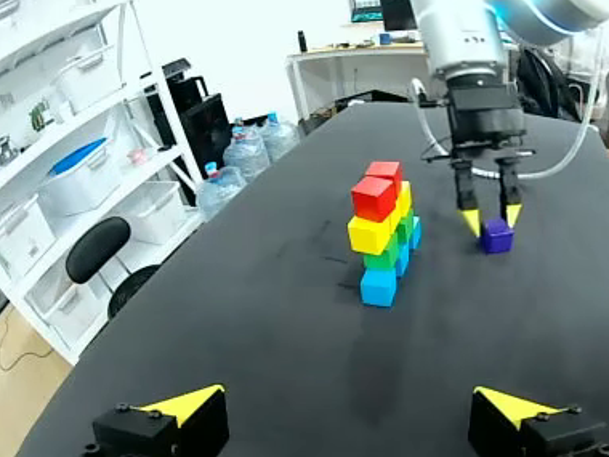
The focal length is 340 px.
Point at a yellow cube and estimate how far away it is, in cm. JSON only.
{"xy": [369, 236], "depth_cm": 31.5}
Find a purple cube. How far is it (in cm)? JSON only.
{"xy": [497, 236], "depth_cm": 36.7}
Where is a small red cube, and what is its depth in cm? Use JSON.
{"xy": [380, 169], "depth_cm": 33.0}
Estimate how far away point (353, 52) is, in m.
2.309
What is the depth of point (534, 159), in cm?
54.5
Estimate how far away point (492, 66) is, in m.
0.298
